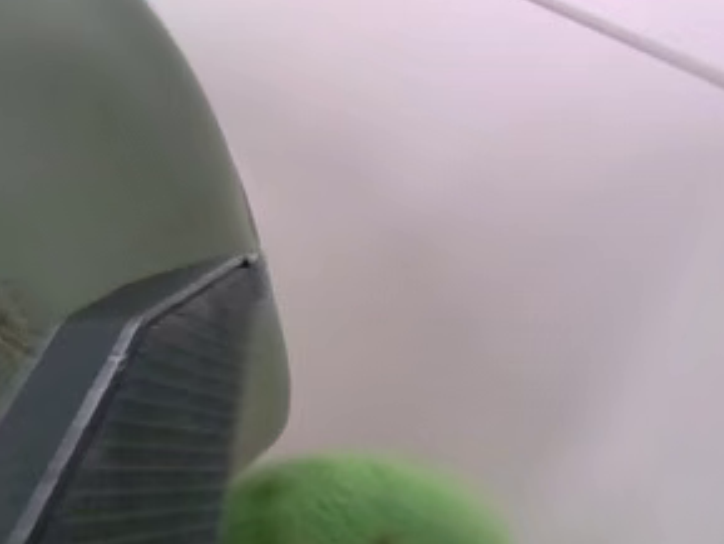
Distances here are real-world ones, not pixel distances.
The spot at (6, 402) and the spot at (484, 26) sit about 0.245 metres from each other.
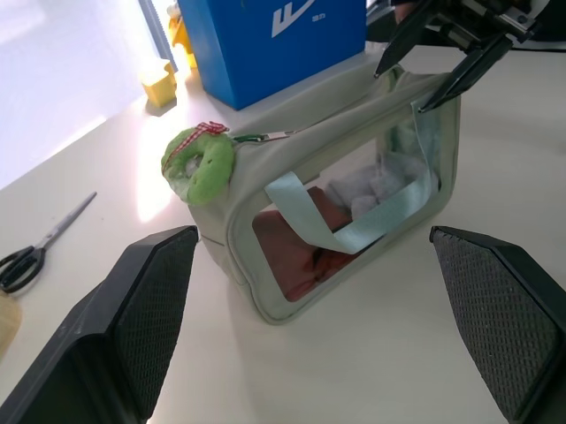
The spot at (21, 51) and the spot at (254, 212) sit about 0.667 metres from each other.
